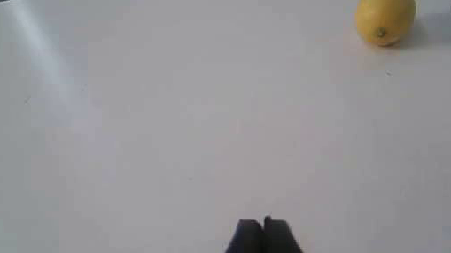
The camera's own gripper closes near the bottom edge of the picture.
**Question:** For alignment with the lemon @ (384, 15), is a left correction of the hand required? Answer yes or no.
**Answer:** No

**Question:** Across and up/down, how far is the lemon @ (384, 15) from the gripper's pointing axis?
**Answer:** 0.116 m right, 0.034 m up

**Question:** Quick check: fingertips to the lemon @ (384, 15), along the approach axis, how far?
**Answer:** Approximately 0.314 m

